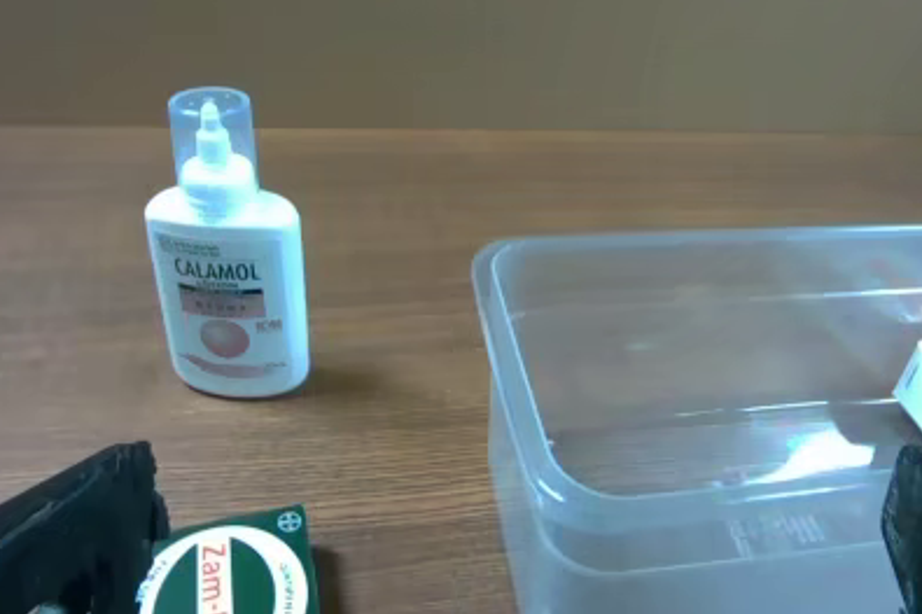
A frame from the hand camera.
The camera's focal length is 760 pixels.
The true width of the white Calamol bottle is 6 centimeters.
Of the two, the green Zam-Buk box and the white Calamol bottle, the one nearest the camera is the green Zam-Buk box.
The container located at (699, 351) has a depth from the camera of 34 centimeters.
